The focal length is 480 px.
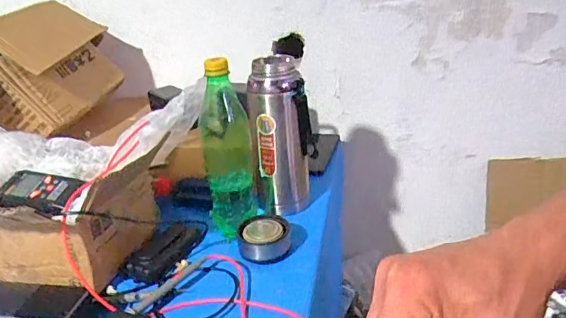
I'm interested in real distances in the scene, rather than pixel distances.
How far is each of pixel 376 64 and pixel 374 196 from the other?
290 mm

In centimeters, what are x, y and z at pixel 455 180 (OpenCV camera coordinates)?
(35.5, 4.5, 98.5)

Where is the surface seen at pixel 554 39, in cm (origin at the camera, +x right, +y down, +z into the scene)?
(47.3, -20.8, 83.2)

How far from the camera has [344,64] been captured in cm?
90.3

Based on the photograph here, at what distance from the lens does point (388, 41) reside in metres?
0.873

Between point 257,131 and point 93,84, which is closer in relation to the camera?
point 257,131

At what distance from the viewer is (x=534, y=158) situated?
0.918 metres

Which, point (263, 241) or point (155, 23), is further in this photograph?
point (155, 23)

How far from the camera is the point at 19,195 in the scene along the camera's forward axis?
0.605 metres

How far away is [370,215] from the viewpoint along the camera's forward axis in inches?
41.23

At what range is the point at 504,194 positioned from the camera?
3.037 feet

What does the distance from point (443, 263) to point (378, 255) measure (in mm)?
746

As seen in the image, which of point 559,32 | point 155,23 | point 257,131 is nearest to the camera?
point 257,131

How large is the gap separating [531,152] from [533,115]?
7.7cm

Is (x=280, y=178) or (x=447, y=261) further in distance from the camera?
(x=280, y=178)

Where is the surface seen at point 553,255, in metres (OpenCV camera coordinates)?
(0.147, 0.052, 0.260)

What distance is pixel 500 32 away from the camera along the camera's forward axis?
0.852m

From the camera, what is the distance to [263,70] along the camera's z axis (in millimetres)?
629

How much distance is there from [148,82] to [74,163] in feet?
1.343

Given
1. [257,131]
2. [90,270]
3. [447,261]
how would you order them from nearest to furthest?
[447,261], [90,270], [257,131]

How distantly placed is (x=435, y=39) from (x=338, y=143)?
0.262m

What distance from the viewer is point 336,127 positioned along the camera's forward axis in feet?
3.122

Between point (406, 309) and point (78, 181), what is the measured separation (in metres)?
0.516
